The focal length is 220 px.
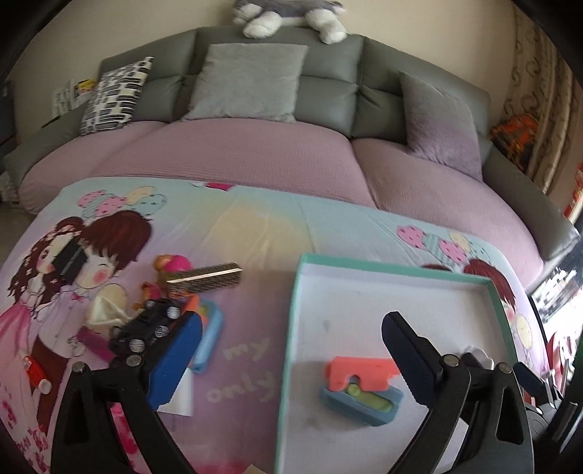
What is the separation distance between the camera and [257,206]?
0.324 m

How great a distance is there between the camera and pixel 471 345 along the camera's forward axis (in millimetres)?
190

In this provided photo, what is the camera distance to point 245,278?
23.6 cm

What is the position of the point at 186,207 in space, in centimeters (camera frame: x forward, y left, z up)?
(30.4, 15.6, 6.5)

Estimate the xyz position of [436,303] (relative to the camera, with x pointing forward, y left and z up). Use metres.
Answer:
(0.232, -0.183, -0.065)

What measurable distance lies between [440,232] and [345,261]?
251mm

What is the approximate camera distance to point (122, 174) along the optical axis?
0.390 m

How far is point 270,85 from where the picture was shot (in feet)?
2.025

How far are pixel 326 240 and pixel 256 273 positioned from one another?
0.103 m

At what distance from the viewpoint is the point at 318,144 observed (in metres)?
0.560

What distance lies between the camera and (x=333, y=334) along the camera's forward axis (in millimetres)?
200

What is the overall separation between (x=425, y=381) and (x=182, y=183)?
41.3cm

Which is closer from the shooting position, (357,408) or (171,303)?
(357,408)

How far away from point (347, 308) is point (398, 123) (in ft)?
2.696

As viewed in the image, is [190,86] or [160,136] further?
[190,86]

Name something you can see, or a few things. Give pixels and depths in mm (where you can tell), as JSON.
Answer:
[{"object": "small black box", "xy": [69, 260]}, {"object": "patterned box", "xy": [207, 279], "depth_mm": 201}, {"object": "black toy car", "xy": [144, 328], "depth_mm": 137}]

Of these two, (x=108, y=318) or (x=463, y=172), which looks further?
(x=463, y=172)

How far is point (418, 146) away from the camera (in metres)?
0.629
